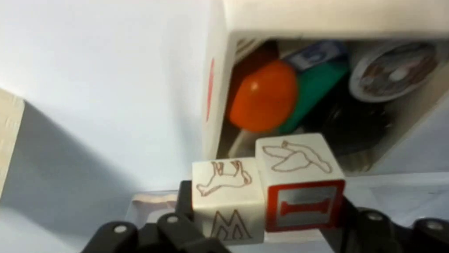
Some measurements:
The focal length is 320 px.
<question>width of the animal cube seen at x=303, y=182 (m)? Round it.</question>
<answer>The animal cube seen at x=303, y=182 measures 0.03 metres across.</answer>
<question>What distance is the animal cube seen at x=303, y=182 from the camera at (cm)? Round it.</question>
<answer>From where the picture was taken, the animal cube seen at x=303, y=182 is about 13 centimetres away.</answer>
